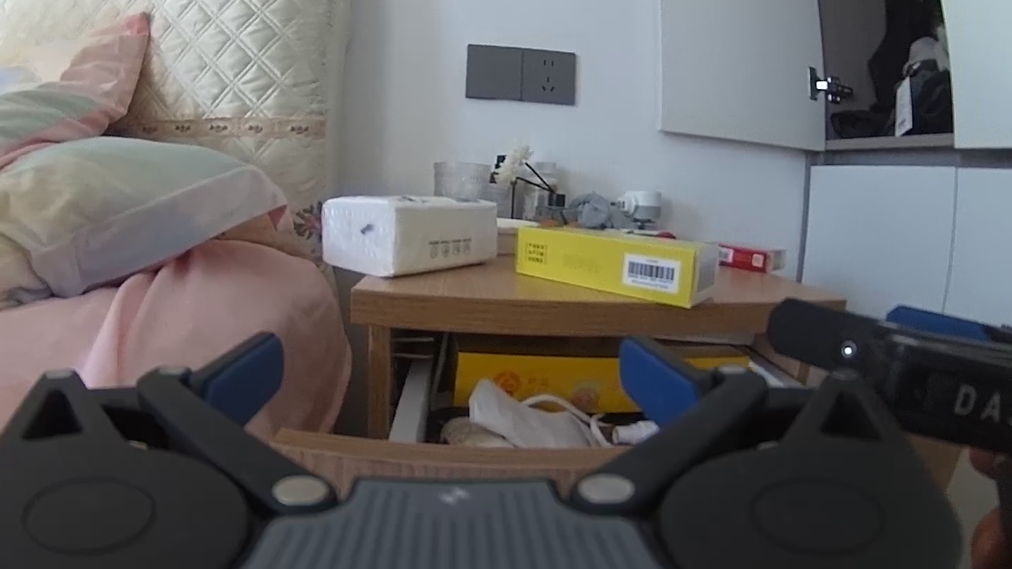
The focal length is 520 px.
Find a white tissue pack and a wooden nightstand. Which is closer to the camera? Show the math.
White tissue pack: at (408, 233), depth ≈ 38.6 cm
Wooden nightstand: at (532, 303), depth ≈ 34.1 cm
Compare the depths: 34.1 < 38.6
Answer: wooden nightstand
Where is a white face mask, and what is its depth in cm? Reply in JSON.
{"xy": [518, 419], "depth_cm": 34.7}
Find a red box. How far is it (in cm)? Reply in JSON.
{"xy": [752, 255], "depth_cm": 48.2}
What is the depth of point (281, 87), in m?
0.635
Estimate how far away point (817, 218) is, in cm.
75.9
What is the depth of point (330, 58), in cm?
67.6
